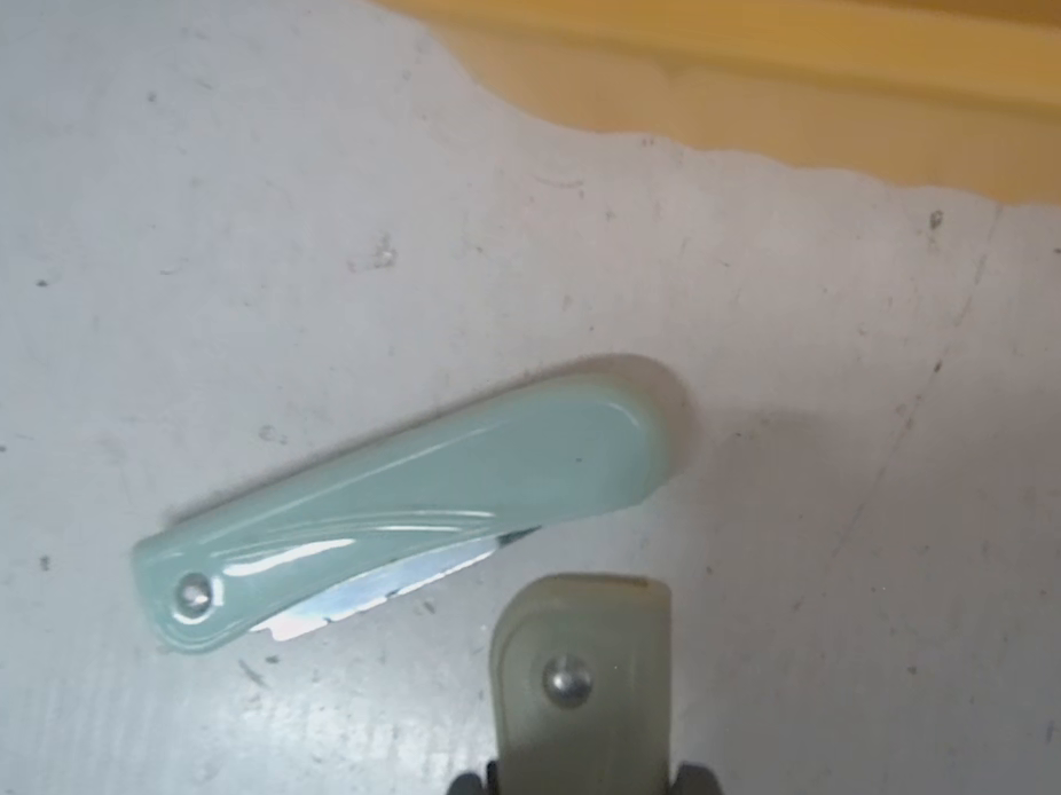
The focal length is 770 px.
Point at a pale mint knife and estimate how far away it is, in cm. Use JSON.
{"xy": [410, 506], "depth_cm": 12.8}
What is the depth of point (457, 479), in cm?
12.6
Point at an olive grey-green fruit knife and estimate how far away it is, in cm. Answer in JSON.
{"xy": [578, 684], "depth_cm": 8.2}
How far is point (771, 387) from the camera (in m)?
0.125
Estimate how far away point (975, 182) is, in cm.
11.0
